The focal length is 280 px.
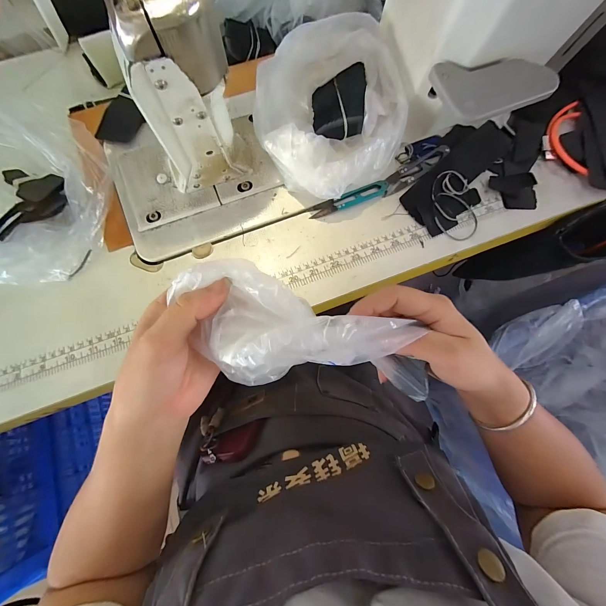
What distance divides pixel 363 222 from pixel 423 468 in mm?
260

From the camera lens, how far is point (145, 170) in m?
0.330

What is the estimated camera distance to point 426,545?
0.179 m

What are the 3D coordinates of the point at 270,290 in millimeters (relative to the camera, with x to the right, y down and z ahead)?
(-20, -8, 171)

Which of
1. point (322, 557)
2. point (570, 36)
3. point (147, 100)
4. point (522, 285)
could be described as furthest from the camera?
point (522, 285)

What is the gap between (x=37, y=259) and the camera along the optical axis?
0.311 metres

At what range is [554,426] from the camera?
24.5cm

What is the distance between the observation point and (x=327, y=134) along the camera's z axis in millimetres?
333

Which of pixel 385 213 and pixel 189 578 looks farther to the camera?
pixel 385 213

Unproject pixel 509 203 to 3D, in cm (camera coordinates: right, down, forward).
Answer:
(25.1, -12.1, 33.5)

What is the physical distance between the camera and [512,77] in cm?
27.0

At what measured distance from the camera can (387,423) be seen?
14.64 inches

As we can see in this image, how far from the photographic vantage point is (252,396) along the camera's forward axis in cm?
39.5

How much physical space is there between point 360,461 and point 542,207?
1.183 ft

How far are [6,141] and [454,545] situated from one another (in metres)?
0.574

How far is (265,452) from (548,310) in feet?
1.625

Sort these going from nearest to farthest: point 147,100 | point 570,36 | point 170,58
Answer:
1. point 170,58
2. point 147,100
3. point 570,36

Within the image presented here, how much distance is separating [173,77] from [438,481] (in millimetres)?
373

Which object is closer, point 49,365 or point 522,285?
point 49,365

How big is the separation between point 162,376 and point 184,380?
2.3cm

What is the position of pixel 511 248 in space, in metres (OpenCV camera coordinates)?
(0.323, -0.084, 0.429)

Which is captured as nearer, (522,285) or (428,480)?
(428,480)

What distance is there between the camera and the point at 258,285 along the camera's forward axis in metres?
0.169
